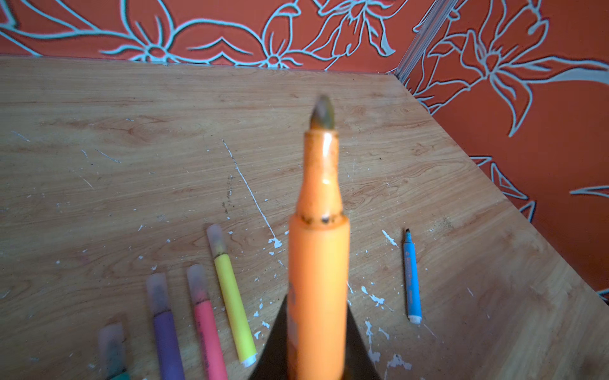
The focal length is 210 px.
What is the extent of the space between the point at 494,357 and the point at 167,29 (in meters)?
0.688

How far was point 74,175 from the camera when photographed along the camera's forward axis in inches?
9.54

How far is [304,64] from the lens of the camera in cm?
55.5

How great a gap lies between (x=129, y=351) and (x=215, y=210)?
0.139m

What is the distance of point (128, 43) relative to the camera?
37.1 cm

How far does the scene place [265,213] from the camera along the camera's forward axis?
0.947ft

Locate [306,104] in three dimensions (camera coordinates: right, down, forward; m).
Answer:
(-0.007, -0.157, 0.454)

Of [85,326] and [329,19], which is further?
[329,19]

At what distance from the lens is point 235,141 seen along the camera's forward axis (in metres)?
0.340

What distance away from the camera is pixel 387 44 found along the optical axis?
2.052 ft

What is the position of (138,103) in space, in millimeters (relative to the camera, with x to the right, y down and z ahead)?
(-260, -113, 324)

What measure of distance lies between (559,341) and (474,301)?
14.6 centimetres

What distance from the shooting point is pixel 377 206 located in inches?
14.05

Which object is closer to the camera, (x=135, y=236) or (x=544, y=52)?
(x=135, y=236)

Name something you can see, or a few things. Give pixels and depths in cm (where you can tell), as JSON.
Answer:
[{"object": "yellow pen", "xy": [233, 305], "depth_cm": 21.1}, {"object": "orange pen", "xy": [319, 263]}]

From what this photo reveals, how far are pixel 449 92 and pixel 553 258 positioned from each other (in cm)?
44.7

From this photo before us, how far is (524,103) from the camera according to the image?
503 mm

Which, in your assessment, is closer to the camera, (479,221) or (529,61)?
(479,221)
